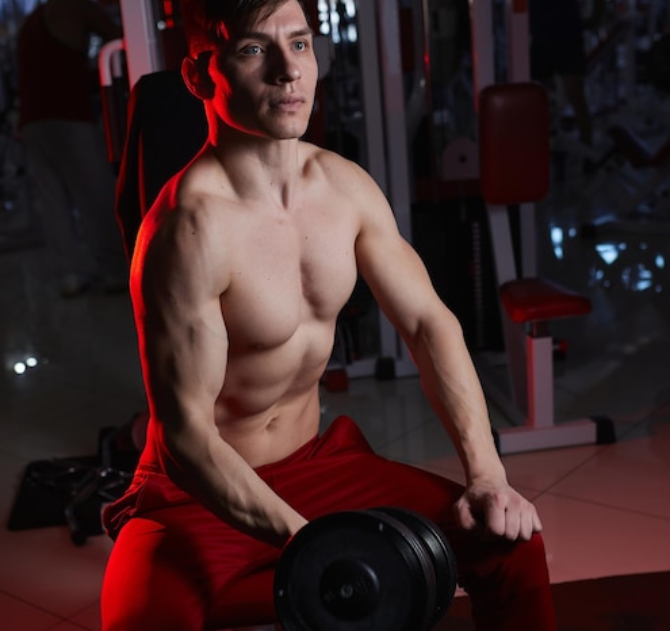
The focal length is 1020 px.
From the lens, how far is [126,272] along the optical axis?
524 centimetres

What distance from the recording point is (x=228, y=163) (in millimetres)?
1310

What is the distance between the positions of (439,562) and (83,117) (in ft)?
13.2

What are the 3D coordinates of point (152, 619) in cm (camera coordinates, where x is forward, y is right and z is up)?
(117, -21, -35)

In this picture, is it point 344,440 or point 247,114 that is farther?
point 344,440

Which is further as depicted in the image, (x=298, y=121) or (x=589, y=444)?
(x=589, y=444)

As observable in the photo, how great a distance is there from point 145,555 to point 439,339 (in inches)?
19.0

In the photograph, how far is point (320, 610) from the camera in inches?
41.6

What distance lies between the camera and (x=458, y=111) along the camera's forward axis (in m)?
7.99

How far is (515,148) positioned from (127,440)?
4.50 ft

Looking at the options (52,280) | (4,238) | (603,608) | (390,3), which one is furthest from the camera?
(4,238)

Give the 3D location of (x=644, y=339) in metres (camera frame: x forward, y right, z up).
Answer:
(3.80, 1.16, -0.09)

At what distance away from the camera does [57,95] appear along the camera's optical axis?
4.64 meters

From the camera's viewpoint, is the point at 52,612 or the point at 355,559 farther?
the point at 52,612

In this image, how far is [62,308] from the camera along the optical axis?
4.96 metres

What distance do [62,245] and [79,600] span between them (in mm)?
3182

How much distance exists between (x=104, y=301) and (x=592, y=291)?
92.0 inches

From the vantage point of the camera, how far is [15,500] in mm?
2716

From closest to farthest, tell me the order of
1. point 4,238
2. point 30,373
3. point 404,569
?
point 404,569
point 30,373
point 4,238

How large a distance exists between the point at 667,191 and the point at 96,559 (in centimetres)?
456

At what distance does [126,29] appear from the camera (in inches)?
80.3

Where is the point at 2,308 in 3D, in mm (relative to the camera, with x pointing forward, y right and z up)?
(4997, -1625, 36)

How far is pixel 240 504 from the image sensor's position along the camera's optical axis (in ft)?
3.92
